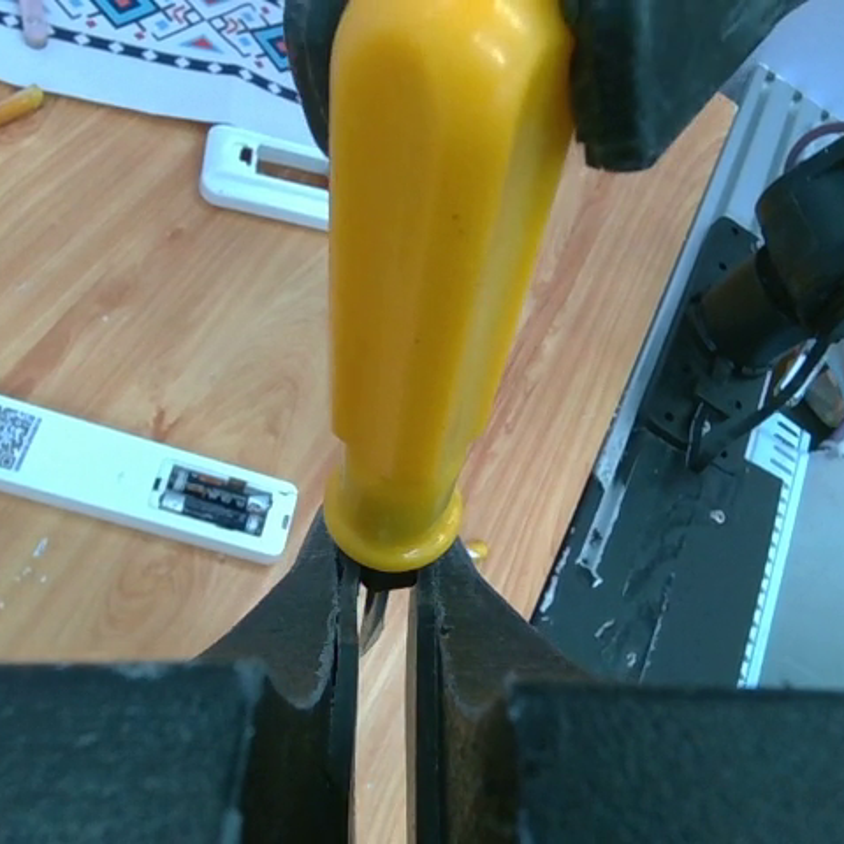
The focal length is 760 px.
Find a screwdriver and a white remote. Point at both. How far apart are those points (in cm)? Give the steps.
Screwdriver: pixel (451, 118), depth ≈ 5.5 cm
White remote: pixel (11, 447), depth ≈ 31.1 cm
Gap across the image ≈ 16.5 cm
Depth gap = 31.1 − 5.5 = 25.6 cm
Distance = √(gap across the image² + depth gap²) = √(16.5² + 25.6²) = 30.5 cm
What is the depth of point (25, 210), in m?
0.38
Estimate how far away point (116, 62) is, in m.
0.42
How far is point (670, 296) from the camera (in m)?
0.51
